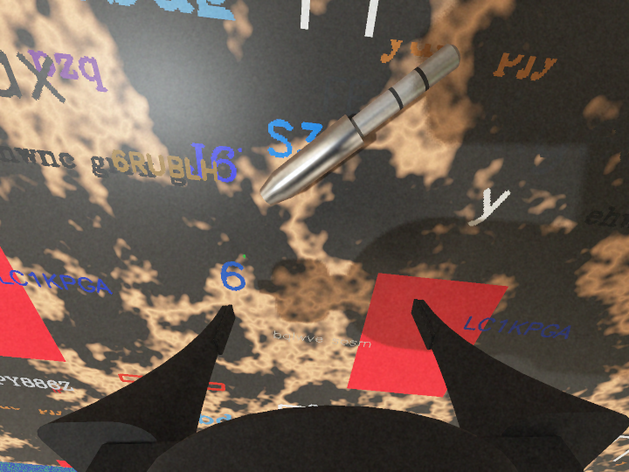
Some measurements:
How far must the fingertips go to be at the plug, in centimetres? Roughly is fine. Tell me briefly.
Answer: 6 cm, roughly.
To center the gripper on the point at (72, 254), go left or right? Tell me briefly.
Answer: Easy: left.
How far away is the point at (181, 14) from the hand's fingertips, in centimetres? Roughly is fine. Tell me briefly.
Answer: I'd put it at 10 cm.
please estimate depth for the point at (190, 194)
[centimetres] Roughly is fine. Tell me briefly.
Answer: Depth: 9 cm.
